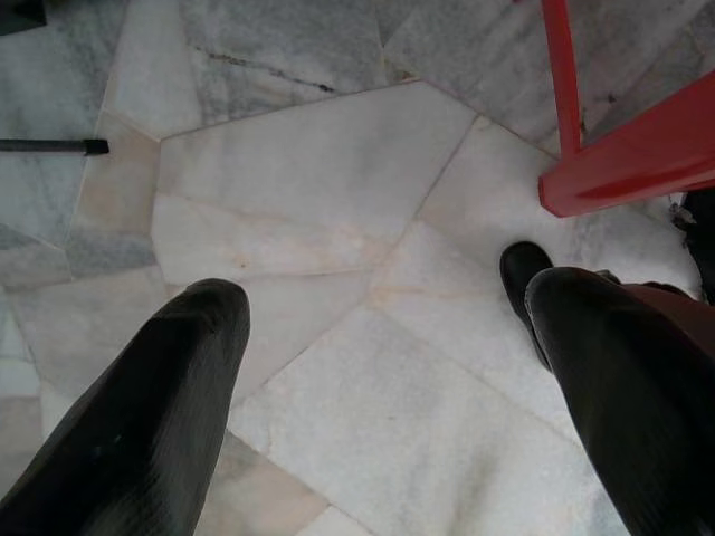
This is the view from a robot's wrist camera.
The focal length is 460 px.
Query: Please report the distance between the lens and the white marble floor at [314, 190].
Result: About 65.6 cm.
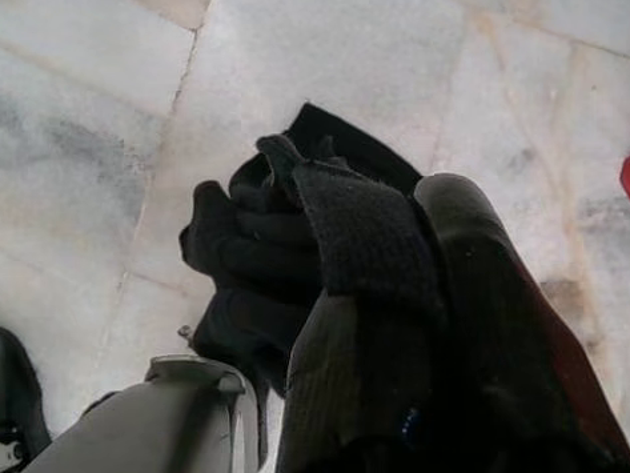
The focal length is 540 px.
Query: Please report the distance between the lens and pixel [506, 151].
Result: About 69.1 cm.
